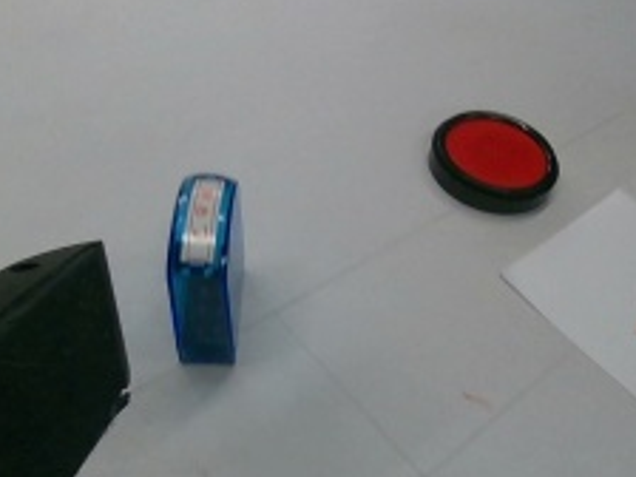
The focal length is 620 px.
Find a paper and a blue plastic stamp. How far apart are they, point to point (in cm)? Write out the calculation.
Paper: at (634, 293), depth ≈ 29.8 cm
Blue plastic stamp: at (203, 273), depth ≈ 19.9 cm
Gap across the image ≈ 18.0 cm
Depth gap = 29.8 - 19.9 = 9.9 cm
Straight-line distance = √(gap across the image² + depth gap²) = √(18.0² + 9.9²) = 20.5 cm
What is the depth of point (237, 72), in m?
0.346
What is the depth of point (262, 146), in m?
0.314
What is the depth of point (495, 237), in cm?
30.5
